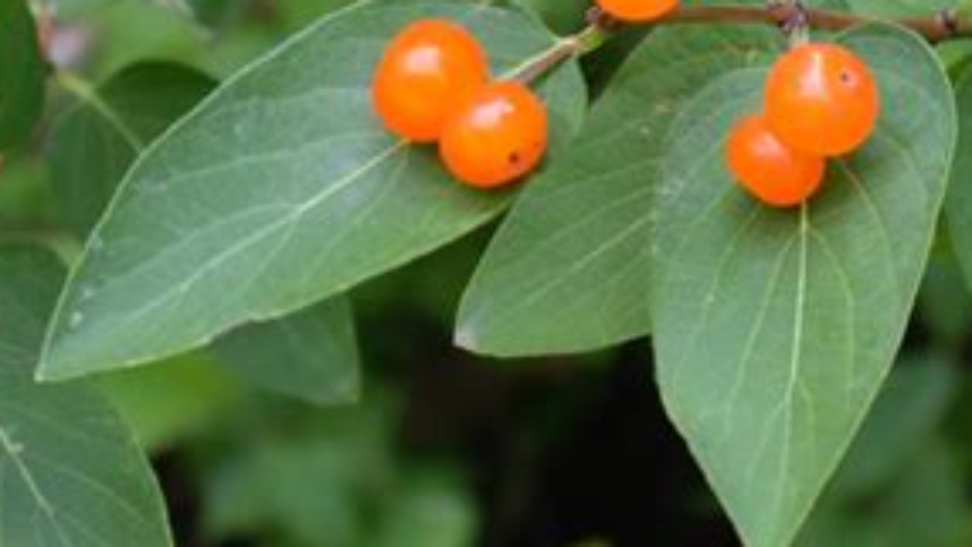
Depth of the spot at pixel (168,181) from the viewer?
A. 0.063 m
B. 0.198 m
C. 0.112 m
B. 0.198 m
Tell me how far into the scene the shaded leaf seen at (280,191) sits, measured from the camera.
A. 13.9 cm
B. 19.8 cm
B. 19.8 cm
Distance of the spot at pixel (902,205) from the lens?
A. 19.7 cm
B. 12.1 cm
A. 19.7 cm
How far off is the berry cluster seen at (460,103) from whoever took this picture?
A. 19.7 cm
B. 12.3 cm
A. 19.7 cm
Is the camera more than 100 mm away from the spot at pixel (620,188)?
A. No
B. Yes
B. Yes
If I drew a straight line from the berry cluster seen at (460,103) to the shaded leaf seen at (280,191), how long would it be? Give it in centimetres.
1.2 cm
